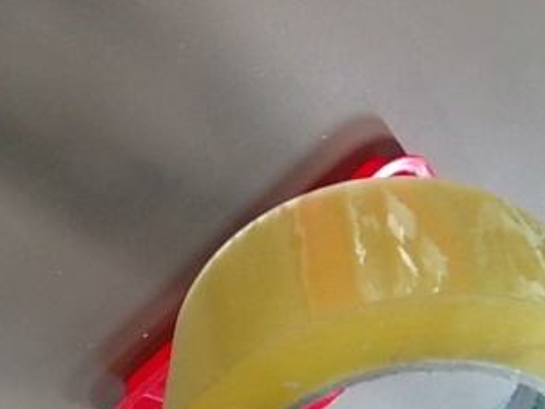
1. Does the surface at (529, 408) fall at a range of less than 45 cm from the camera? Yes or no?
yes
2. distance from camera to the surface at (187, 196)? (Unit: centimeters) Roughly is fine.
roughly 49 cm
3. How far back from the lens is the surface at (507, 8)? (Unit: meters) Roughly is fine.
roughly 0.54 m
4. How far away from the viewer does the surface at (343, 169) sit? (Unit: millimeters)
roughly 562 mm
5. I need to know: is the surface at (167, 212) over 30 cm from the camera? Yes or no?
yes
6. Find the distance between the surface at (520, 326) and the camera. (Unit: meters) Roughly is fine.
roughly 0.12 m
